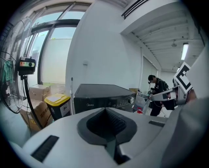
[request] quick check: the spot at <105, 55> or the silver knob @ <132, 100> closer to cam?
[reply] The silver knob @ <132, 100> is nearer.
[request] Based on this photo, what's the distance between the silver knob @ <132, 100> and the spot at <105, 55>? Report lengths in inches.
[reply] That's roughly 41 inches.
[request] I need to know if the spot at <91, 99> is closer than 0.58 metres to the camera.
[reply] Yes.
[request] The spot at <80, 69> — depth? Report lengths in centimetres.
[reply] I'd say 89 centimetres.
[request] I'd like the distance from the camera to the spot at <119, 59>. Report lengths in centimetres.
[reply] Around 118 centimetres.
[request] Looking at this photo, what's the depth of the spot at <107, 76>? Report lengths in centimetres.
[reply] Looks like 113 centimetres.
